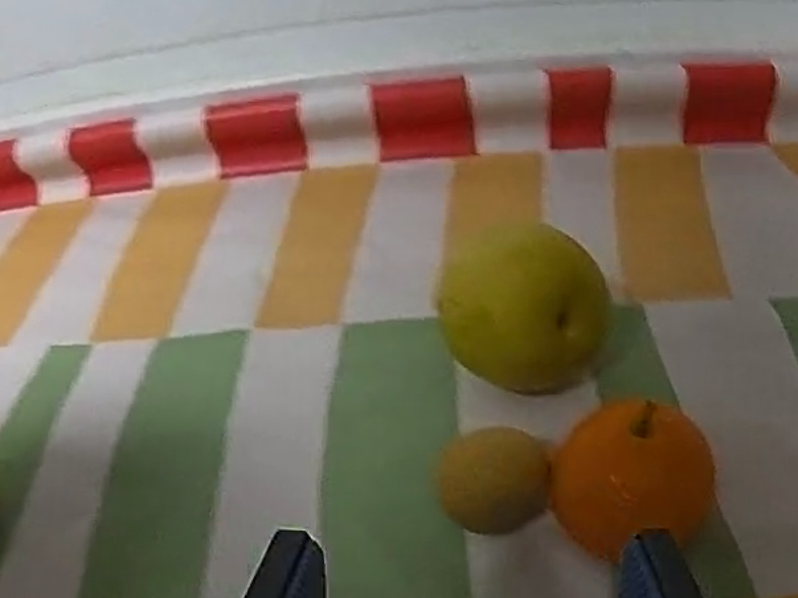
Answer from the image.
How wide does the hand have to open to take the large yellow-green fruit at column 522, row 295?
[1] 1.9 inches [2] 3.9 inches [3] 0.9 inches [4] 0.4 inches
1
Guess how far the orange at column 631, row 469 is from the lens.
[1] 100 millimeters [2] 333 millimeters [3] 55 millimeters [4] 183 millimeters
4
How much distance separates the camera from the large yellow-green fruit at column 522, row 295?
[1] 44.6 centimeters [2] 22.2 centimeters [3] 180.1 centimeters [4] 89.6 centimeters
2
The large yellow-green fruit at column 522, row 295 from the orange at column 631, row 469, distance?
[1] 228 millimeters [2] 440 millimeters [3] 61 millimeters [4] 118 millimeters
3
